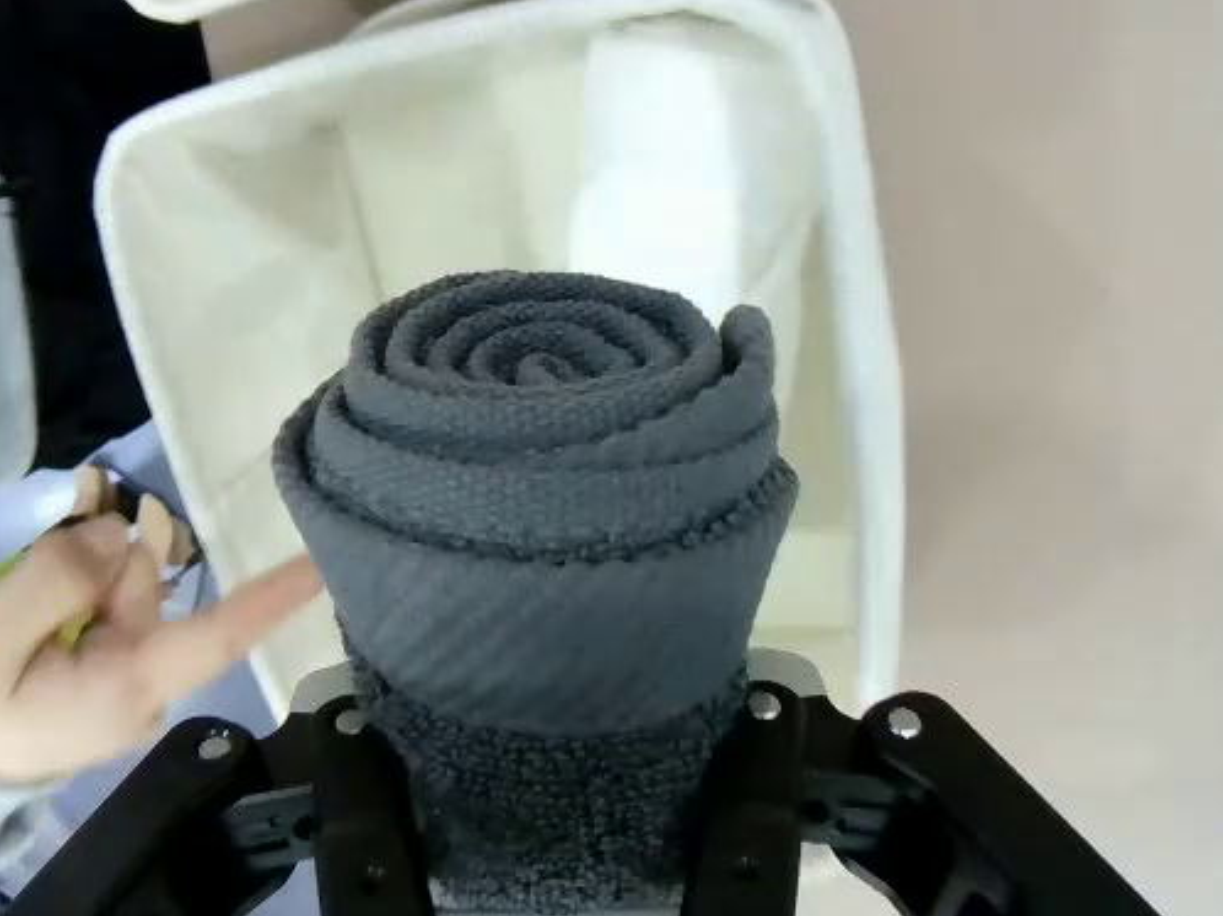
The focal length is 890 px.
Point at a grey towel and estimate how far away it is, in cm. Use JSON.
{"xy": [536, 487], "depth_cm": 8.3}
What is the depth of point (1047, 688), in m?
0.353
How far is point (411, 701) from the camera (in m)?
0.093
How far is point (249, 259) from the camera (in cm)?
30.9
